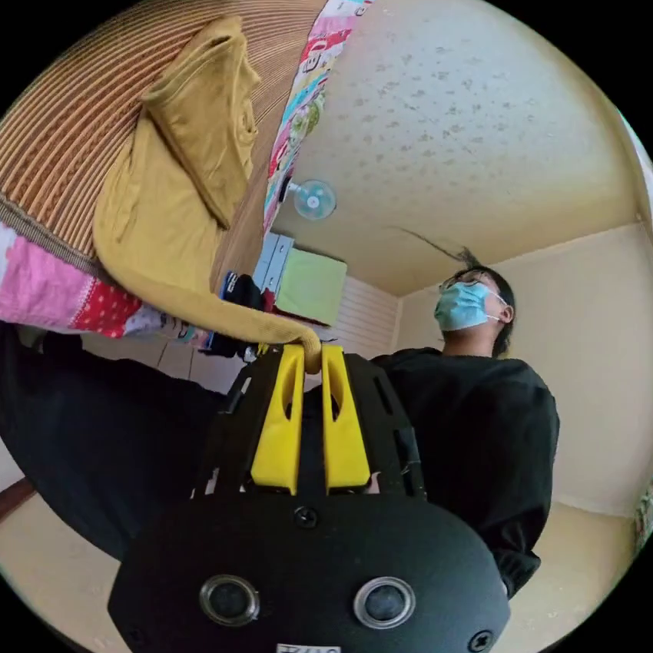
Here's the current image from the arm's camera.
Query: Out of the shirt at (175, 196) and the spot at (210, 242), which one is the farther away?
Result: the spot at (210, 242)
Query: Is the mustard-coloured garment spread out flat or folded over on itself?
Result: The mustard-coloured garment is partly folded over on itself.
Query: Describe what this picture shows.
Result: A black gripper with yellow jaws holds the end of a mustard-coloured garment lying on a striped brown mat, while a person in a face mask and black top stands nearby in a room with a fan.
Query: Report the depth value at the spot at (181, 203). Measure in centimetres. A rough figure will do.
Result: about 26 cm
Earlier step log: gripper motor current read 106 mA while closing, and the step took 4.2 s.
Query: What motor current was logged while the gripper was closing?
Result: 106 mA
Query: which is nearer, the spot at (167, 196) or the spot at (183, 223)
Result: the spot at (167, 196)
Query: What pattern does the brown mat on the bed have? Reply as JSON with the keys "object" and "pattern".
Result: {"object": "brown mat", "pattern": "striped"}
